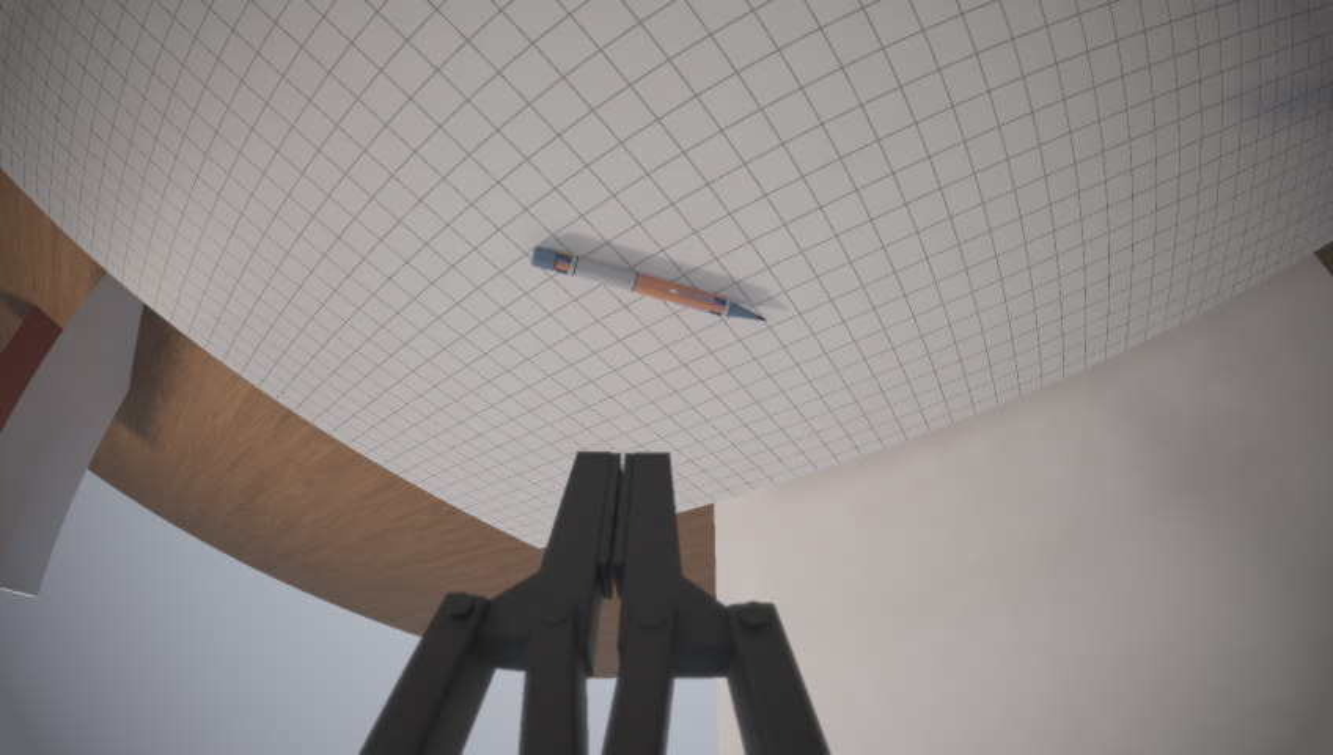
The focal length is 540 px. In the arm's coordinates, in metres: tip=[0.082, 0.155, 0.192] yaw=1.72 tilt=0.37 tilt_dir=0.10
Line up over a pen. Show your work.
Pen: at (638, 283)
Spot straight below the gripper: (647, 200)
Gap right in the picture ~ -0.004 m
Gap up in the picture ~ -0.034 m
Picture right, in the arm's axes = (cos(yaw), sin(yaw)) = (cos(1.72), sin(1.72)) = (-0.149, 0.989)
Picture up, in the arm's axes = (-sin(yaw), cos(yaw)) = (-0.989, -0.149)
Move = gap right * picture right + gap up * picture up = -0.004 * (-0.149, 0.989) + (-0.034) * (-0.989, -0.149) = (0.034, 0.001) m
Target = tip + move = (0.082, 0.155) + (0.034, 0.001) = (0.116, 0.156) m
Length of the move = sqrt(0.034**2 + 0.001**2) = 0.034 m
Lined up to begin with (within 0.02 m)? 0.034 >= 0.02, so no
